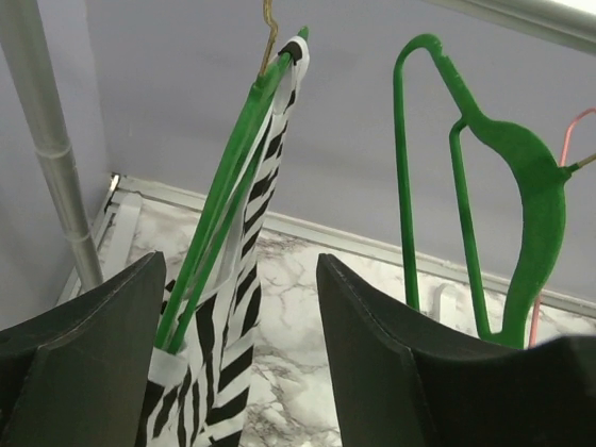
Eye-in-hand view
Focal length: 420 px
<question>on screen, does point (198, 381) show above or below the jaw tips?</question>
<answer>below</answer>
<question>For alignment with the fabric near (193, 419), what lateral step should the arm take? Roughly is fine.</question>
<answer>5 cm left</answer>
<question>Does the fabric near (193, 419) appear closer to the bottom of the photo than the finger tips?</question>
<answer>yes</answer>
